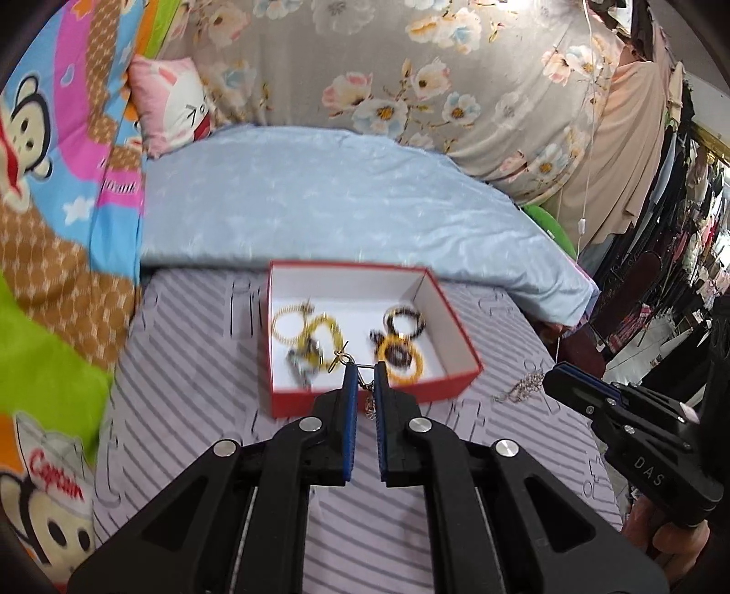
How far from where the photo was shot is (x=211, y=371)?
273 mm

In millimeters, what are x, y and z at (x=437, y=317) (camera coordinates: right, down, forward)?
(101, 29, 382)

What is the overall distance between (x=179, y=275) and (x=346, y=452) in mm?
407

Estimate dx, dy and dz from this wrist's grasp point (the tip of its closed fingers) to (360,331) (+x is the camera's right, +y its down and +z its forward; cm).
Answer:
(-0.6, 1.1, 24.4)

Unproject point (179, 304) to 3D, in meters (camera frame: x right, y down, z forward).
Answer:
(-0.252, 0.010, 0.322)

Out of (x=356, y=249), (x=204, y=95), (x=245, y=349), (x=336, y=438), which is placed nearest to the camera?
(x=336, y=438)

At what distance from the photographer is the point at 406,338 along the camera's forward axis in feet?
1.23

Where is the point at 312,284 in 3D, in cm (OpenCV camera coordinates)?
(-7.1, -1.6, 37.7)

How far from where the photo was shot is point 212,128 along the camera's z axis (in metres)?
0.81

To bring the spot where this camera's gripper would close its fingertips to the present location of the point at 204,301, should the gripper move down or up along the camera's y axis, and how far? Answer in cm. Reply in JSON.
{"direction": "up", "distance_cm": 2.8}

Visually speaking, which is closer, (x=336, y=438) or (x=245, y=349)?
(x=336, y=438)

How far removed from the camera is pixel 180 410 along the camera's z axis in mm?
228

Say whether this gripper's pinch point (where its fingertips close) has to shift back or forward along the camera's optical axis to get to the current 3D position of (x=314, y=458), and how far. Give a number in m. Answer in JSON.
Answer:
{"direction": "back", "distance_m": 0.066}

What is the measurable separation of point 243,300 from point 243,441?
7.65 inches

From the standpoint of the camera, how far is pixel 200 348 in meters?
0.29

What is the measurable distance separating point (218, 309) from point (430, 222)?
1.586ft

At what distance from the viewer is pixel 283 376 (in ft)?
0.97

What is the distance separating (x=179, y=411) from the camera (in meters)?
0.23

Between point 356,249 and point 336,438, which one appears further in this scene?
point 356,249

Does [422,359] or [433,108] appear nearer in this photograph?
[422,359]

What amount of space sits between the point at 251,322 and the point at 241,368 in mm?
71

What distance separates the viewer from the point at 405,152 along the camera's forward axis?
3.312 ft

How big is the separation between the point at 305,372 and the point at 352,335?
3.39 inches

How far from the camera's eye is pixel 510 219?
0.88m

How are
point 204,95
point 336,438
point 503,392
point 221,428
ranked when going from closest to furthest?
point 336,438
point 221,428
point 503,392
point 204,95

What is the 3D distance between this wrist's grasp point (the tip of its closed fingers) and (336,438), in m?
0.06

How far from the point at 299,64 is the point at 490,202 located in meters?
0.88
